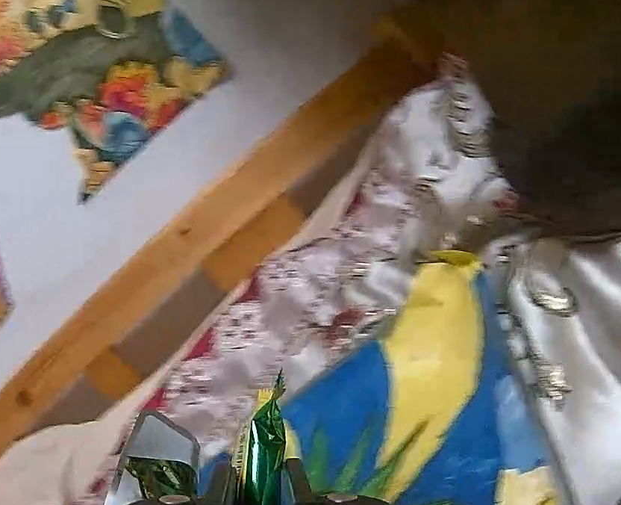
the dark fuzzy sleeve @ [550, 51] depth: 21 centimetres
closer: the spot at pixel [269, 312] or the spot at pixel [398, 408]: the spot at pixel [398, 408]
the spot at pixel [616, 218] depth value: 26 centimetres
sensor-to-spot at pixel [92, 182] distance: 64 centimetres
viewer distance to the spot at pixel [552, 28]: 21 centimetres
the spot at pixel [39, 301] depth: 66 centimetres
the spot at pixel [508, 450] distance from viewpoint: 23 centimetres
